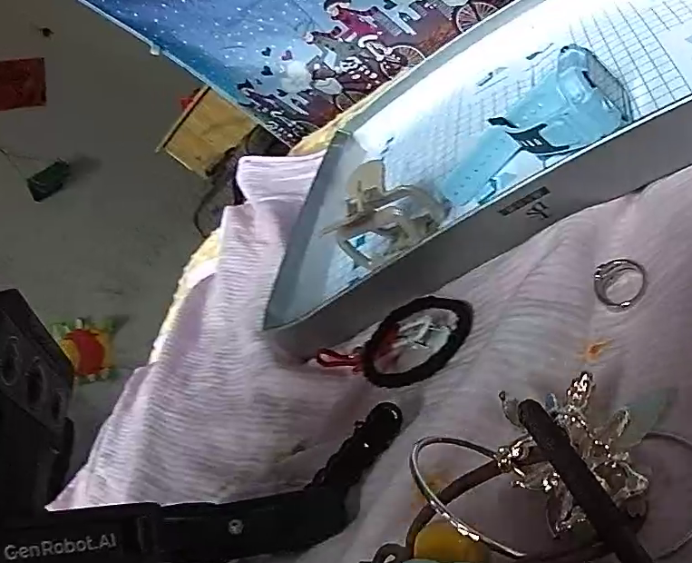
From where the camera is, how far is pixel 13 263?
199.8 cm

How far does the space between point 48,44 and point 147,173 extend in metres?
0.960

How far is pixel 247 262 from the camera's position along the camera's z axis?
51.0 cm

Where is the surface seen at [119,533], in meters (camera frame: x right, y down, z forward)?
(-0.063, 0.062, 0.130)

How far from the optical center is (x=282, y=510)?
16.9cm

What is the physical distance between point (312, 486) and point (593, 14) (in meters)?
0.369

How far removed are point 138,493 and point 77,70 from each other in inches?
107.12

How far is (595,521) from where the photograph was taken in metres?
0.096

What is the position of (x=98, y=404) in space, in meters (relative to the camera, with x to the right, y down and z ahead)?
(-0.989, 0.417, 2.018)

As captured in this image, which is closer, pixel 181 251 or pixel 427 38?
pixel 427 38

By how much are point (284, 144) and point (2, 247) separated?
52.59 inches

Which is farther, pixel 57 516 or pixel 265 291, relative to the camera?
pixel 265 291

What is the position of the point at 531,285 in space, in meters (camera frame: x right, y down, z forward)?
(0.072, 0.000, 0.210)

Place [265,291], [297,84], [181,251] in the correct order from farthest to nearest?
1. [181,251]
2. [297,84]
3. [265,291]

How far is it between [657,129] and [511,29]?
0.251 meters

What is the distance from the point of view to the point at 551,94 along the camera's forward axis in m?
0.262

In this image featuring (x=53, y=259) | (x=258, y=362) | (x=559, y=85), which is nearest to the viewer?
(x=559, y=85)

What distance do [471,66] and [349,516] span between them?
14.47 inches

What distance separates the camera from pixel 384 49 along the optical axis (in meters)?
1.126

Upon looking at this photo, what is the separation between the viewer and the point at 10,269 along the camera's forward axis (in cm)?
198.8

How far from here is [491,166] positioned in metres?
0.299

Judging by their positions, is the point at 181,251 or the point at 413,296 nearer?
the point at 413,296

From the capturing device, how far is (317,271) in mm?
395
